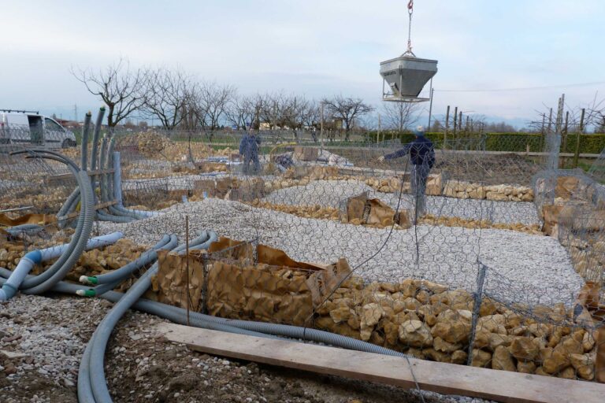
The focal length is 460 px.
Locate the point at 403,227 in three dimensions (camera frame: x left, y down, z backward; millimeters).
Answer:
(-1474, 384, -6633)

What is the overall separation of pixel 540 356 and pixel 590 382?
305 millimetres

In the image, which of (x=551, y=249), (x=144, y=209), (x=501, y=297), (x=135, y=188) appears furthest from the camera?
(x=135, y=188)

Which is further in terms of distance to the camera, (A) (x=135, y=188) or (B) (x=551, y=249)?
(A) (x=135, y=188)

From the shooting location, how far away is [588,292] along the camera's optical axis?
341 cm

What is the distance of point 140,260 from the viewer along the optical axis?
3.84 meters

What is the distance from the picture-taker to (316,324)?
3.39 metres

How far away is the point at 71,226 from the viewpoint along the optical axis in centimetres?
591

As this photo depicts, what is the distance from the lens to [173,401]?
2.42 m

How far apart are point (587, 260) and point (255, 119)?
25685mm

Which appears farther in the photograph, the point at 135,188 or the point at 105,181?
the point at 135,188

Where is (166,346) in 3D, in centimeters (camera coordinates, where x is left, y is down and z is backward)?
(88, 94, -296)

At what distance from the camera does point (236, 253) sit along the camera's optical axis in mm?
4094

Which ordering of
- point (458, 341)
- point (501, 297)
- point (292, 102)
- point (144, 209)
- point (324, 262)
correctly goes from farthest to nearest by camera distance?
point (292, 102) > point (144, 209) > point (324, 262) > point (501, 297) > point (458, 341)

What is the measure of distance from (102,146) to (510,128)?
28381 mm

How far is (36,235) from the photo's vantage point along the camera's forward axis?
5.10 m

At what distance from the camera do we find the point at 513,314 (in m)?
3.29

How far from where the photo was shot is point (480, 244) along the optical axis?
19.3 feet

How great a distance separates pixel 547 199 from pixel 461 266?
522cm

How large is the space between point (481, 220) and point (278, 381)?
5778 mm

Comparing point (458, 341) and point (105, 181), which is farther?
point (105, 181)

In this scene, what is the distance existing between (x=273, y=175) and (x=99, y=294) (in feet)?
24.3

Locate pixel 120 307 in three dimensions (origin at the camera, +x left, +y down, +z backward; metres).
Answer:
(1.29, 0.75, -3.23)
